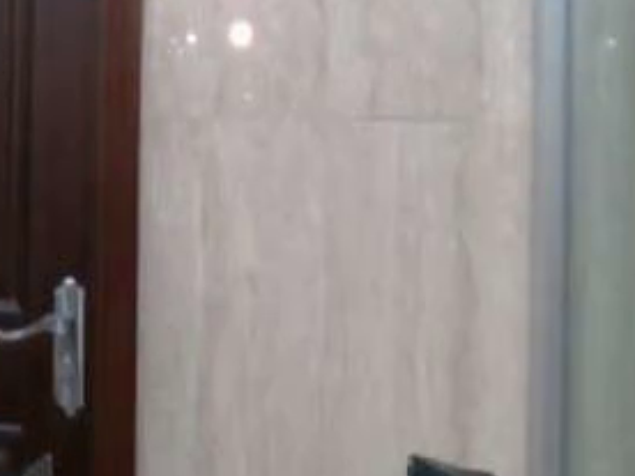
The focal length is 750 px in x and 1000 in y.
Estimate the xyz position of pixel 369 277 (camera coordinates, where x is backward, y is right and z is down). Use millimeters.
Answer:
(-987, 62, 37)

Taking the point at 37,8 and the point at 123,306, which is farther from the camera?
the point at 37,8

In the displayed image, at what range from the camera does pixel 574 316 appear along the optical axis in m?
0.982

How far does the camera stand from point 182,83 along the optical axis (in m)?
0.955

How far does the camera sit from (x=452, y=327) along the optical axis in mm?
1002

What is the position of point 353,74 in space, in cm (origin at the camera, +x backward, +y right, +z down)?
(-98.1, 4.2, -15.8)

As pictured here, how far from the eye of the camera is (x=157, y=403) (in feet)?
3.128

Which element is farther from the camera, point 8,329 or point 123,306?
point 8,329

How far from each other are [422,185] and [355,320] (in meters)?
0.156

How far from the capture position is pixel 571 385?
994 mm

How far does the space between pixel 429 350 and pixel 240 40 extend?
38.6cm

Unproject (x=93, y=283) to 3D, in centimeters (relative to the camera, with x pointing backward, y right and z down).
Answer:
(-93.7, -29.0, 4.5)

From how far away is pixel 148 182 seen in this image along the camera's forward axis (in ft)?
3.119

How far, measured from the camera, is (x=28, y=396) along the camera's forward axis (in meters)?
1.028

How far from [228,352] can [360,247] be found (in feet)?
0.646

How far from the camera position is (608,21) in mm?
987

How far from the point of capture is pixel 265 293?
969 millimetres

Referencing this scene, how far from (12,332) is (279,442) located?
403mm

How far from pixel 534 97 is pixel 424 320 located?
250 mm

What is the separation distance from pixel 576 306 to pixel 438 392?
18.3cm
